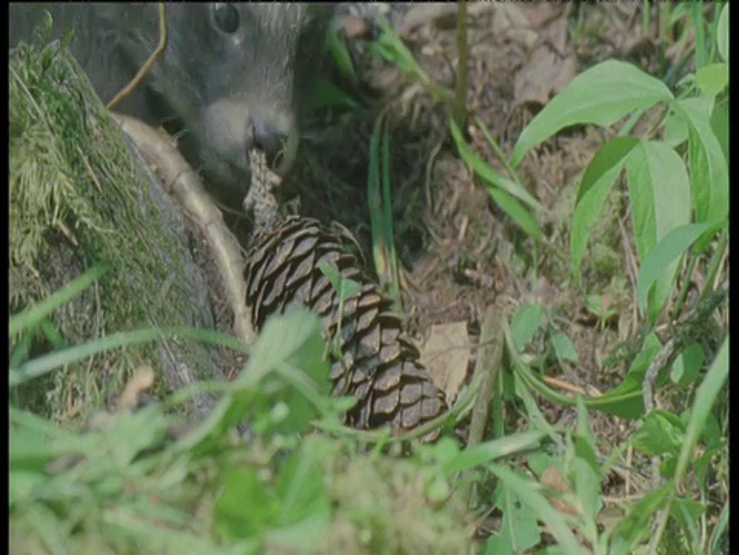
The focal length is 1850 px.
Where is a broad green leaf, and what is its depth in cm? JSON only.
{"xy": [658, 207], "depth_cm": 67.0}
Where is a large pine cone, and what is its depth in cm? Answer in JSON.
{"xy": [359, 322], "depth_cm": 72.1}
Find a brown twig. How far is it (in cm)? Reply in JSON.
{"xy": [199, 213], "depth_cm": 71.3}
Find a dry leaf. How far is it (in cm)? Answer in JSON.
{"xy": [447, 356], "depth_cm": 75.8}
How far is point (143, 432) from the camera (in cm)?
51.5
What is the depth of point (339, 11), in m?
0.94
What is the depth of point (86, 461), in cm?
51.5
